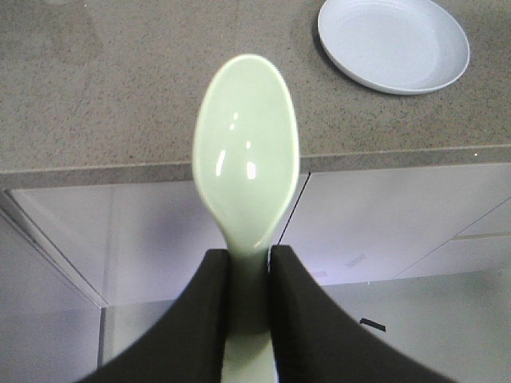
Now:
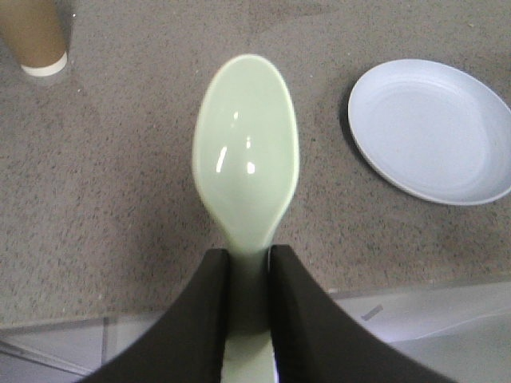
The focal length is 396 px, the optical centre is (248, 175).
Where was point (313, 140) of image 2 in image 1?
[288, 48]
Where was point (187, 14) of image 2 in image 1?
out of view
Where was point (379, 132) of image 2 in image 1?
[345, 42]
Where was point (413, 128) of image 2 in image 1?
[374, 40]
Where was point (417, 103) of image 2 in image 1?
[379, 21]
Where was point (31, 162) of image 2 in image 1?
[47, 57]
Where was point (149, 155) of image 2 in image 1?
[147, 55]
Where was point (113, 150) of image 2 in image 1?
[116, 51]
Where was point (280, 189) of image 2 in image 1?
moved
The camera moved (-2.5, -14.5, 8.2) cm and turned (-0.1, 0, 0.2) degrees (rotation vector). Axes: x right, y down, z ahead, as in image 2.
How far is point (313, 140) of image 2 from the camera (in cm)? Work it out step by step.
Match in image 1: (288, 48)
Lens distortion: small
Without the rotation = (288, 48) rotated by (0.1, 0, -0.2) degrees = (288, 47)
Shift in y = 47 - 140 = -93 px
Pixels from centre = 47 - 175 = -128 px
Depth = (focal length × move down - pixels from centre × move ahead) / shift = (396 × (-14.5) - (-128) × 8.2) / (-93) = (-5742 - (-1049.6)) / (-93) = -4692.4 / (-93) = 50.5 cm
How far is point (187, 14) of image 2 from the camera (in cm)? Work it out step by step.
Match in image 1: out of view, so can't triangulate
Estimated depth ≈ 61.1 cm
